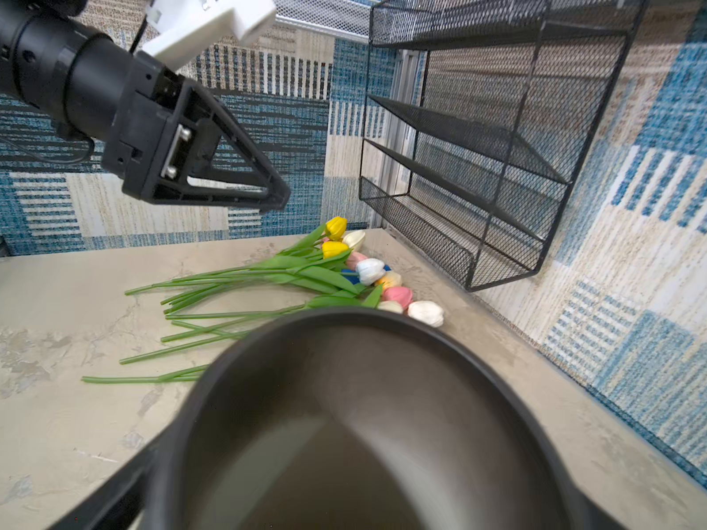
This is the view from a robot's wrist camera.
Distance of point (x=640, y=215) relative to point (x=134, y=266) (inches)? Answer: 26.5 in
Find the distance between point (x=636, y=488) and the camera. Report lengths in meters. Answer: The depth is 0.281 m.
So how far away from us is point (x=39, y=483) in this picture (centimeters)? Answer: It's roughly 21.2 cm from the lens.
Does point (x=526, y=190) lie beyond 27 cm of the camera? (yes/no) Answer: yes
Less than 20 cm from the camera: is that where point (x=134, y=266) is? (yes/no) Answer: no
